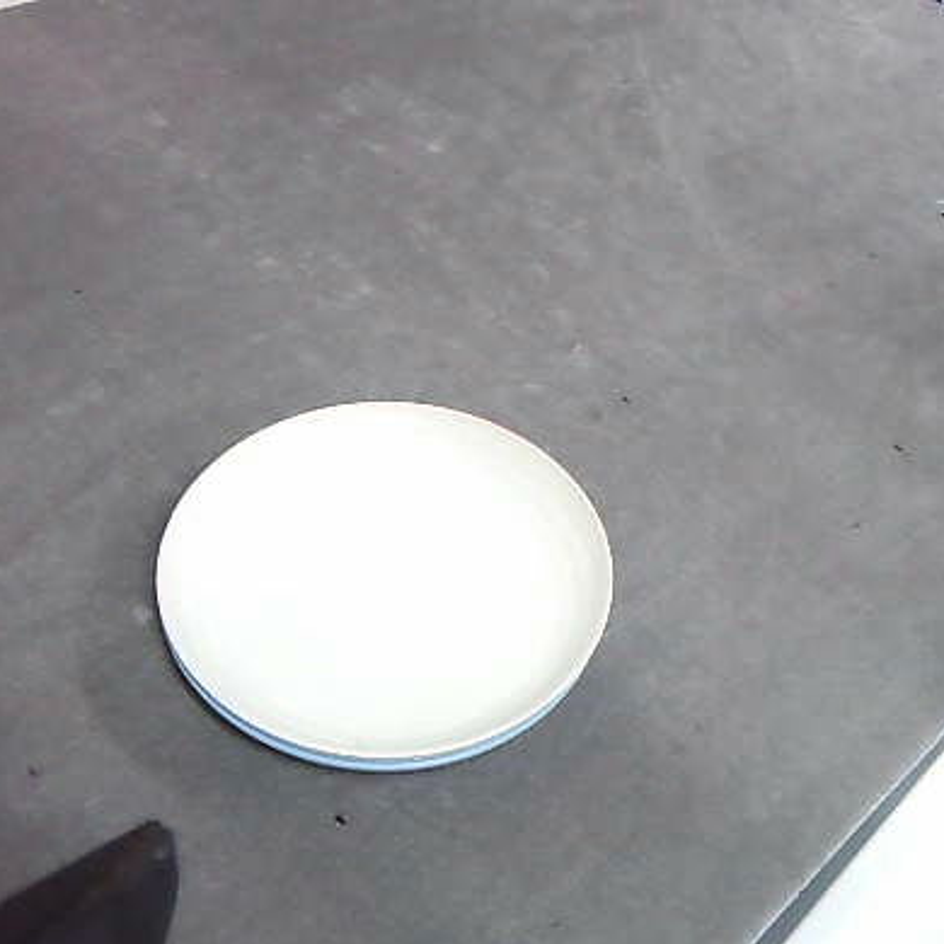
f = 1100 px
The lateral offset of the white plate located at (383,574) from the gripper fingertips is 9.7 cm to the left.
Ignoring sideways offset, the white plate is ahead of the fingertips along the gripper's pointing direction by 38.2 cm.
